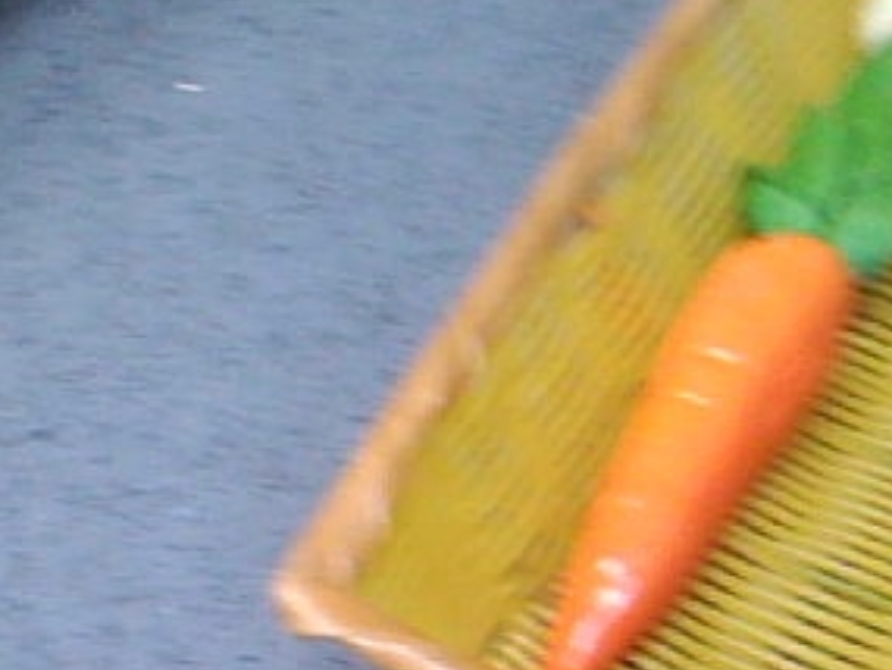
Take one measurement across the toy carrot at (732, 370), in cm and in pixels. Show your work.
Actual span ≈ 3.8 cm
Opposite edges: (667, 332), (805, 412)
Span in the image = √((805 - 667)² + (412 - 332)²) = 160 px
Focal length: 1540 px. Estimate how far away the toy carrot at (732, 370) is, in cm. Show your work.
Depth = focal length × actual span / span in the image = 1540 × 3.8 / 160 = 36.6 cm
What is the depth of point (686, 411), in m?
0.36
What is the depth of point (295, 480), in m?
0.40
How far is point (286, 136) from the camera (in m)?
0.48
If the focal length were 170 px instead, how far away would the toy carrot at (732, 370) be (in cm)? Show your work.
Depth = focal length × actual span / span in the image = 170 × 3.8 / 160 = 4.0 cm
